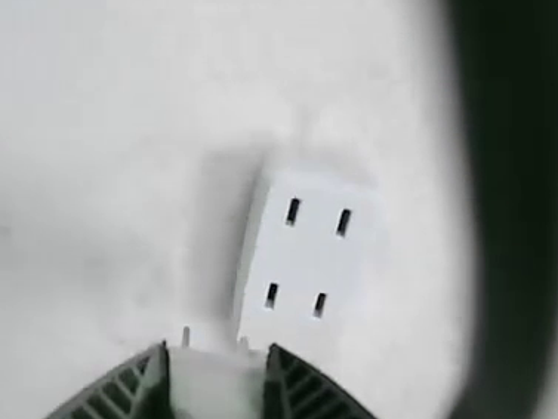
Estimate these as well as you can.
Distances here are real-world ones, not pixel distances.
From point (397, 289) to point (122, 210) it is 0.074m.
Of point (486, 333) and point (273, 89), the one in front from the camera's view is point (273, 89).
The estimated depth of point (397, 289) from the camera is 0.178m.
